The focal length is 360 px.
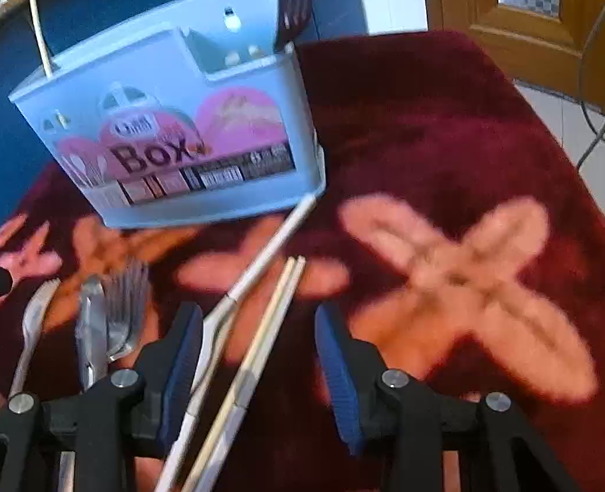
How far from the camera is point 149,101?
0.564 feet

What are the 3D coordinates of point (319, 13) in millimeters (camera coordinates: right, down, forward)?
(84, -827, 1086)

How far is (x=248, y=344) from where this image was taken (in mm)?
179

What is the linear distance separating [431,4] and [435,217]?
4.580 ft

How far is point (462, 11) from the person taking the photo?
108.8 cm

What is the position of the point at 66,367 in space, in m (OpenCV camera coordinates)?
(-0.148, 0.082, 0.184)

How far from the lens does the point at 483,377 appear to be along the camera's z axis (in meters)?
0.142

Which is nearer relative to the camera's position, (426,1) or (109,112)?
(109,112)

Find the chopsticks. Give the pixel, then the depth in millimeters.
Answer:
[256,352], 171 millimeters

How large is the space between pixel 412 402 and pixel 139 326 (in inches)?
6.72

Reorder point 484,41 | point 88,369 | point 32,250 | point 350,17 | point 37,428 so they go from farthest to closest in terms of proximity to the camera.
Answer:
point 350,17 > point 484,41 > point 32,250 > point 88,369 > point 37,428

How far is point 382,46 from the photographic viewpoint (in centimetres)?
37.2

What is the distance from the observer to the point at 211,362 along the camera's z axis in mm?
170

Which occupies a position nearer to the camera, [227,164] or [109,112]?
[109,112]

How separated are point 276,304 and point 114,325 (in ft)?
0.342

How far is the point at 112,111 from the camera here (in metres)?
0.175

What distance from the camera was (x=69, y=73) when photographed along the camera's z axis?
0.153 m

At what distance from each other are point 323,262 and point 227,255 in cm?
6.1
